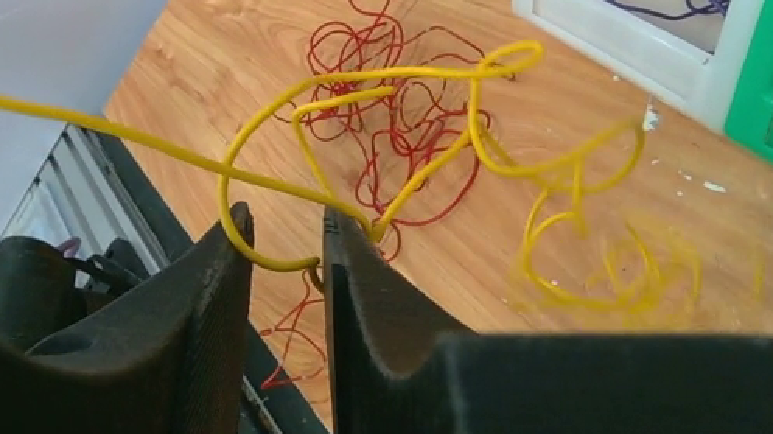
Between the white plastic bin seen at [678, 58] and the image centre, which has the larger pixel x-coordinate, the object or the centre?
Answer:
The object
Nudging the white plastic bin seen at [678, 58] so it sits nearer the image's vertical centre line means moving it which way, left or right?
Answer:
Left
